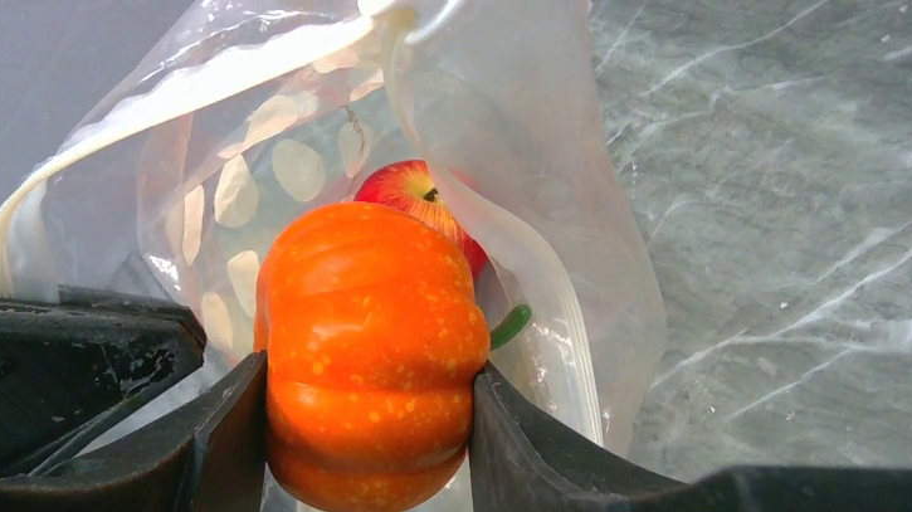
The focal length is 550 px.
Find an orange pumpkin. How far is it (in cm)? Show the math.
Location: (370, 326)
Edges: (268, 371), (490, 345)
Span in the image = √((490 − 268)² + (371 − 345)²) = 224 px
Real span ≈ 5.1 cm
Distance from the camera = focal length × real span / span in the image = 550 × 5.1 / 224 = 12.5 cm
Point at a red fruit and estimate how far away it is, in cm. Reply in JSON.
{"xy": [400, 188], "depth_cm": 26.6}
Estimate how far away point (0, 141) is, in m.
0.373
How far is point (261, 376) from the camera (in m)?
0.127
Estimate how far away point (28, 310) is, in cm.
10.7
